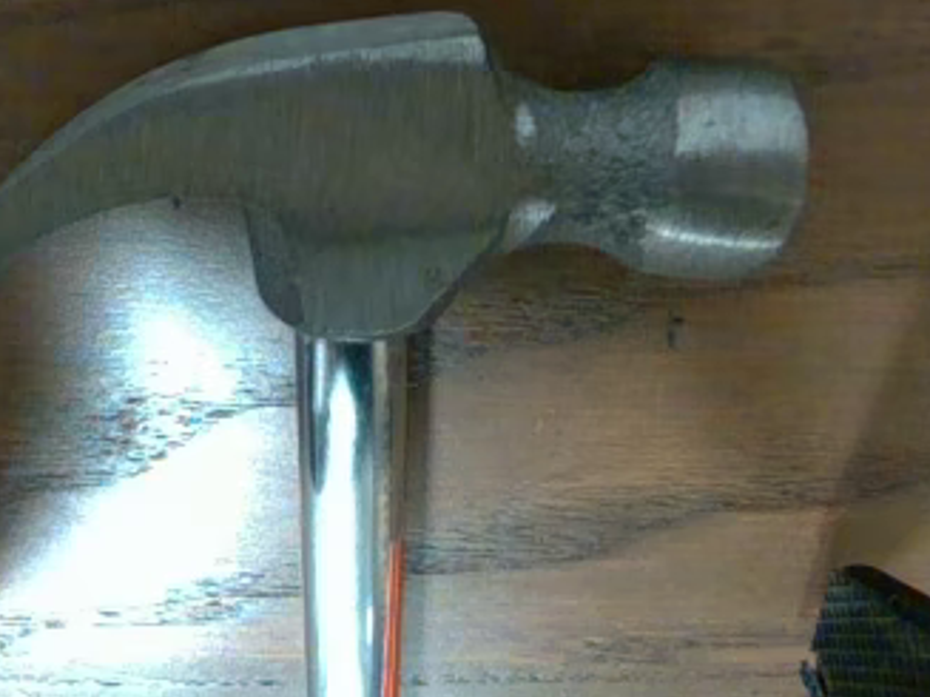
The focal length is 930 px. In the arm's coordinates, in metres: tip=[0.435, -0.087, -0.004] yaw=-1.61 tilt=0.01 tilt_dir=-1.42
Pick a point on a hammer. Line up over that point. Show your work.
Hammer: pixel (408, 163)
Spot straight below the gripper: (362, 624)
Gap right in the image ~ 0.003 m
Gap up in the image ~ 0.053 m
Image right, in the arm's axes = (cos(yaw), sin(yaw)) = (cos(-1.61), sin(-1.61)) = (-0.039, -0.999)
Image up, in the arm's axes = (-sin(yaw), cos(yaw)) = (0.999, -0.039)
Move = gap right * image right + gap up * image up = 0.003 * (-0.039, -0.999) + 0.053 * (0.999, -0.039) = (0.053, -0.005) m
Target = tip + move = (0.435, -0.087) + (0.053, -0.005) = (0.488, -0.092) m
Distance to move = sqrt(0.053**2 + (-0.005)**2) = 0.053 m
Already lined up (within 0.02 m)? 0.053 >= 0.02, so no
